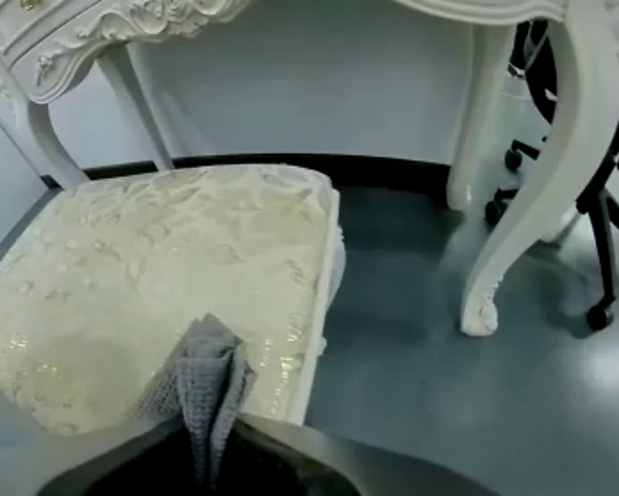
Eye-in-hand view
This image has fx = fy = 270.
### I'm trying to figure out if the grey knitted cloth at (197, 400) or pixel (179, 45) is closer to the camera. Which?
grey knitted cloth at (197, 400)

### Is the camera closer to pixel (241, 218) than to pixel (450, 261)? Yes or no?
yes

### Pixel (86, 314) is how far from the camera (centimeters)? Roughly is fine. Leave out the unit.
13

